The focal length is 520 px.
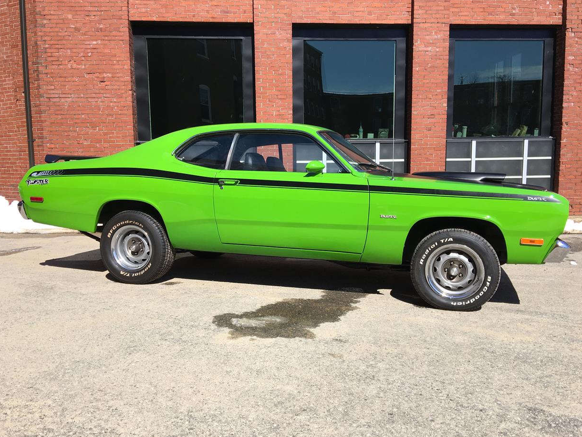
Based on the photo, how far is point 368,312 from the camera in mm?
4723

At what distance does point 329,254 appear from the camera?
511cm

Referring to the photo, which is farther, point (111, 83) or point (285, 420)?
point (111, 83)

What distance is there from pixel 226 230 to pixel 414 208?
6.20 ft

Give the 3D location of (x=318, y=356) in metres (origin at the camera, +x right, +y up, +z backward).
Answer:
(0.20, -0.97, -3.64)

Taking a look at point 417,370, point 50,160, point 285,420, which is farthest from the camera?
point 50,160

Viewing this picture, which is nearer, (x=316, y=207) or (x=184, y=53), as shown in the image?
(x=316, y=207)

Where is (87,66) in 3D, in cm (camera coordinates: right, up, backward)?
(-412, 307, -1062)

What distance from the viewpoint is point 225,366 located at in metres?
3.47

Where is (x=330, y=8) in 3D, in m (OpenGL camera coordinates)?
(0.80, 4.25, -10.59)

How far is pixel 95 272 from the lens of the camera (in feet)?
20.8

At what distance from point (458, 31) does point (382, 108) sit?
2186 millimetres

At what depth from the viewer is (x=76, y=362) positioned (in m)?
3.53

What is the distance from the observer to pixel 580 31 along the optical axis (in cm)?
1045

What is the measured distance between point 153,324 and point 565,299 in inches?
157

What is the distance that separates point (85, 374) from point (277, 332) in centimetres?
146

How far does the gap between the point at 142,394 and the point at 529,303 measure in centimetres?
379

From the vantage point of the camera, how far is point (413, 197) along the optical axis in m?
4.82

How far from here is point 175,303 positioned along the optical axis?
4965 millimetres

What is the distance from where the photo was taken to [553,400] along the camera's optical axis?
9.83 ft

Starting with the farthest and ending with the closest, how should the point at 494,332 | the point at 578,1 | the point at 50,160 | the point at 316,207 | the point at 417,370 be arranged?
1. the point at 578,1
2. the point at 50,160
3. the point at 316,207
4. the point at 494,332
5. the point at 417,370

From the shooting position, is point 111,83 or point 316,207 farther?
point 111,83

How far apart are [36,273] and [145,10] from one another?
649cm
